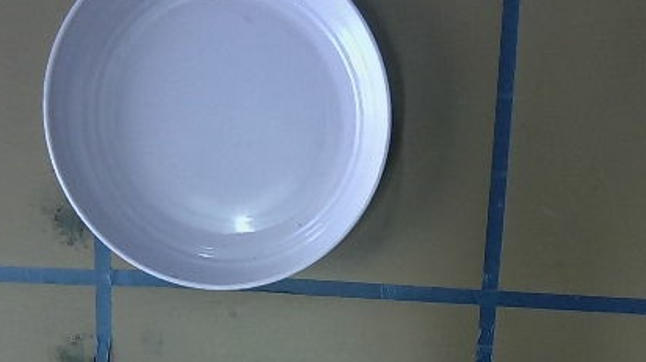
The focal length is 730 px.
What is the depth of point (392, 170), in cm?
43.8
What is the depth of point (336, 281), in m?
0.45
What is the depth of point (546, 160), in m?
0.44
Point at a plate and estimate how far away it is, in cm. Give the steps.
Location: (218, 102)
Endpoints: (44, 110), (389, 110)
Size in the image = 389 - 44 = 345 px
Real size ≈ 19.7 cm
Depth = focal length * real size / size in the image = 730 * 19.7 / 345 = 41.7 cm
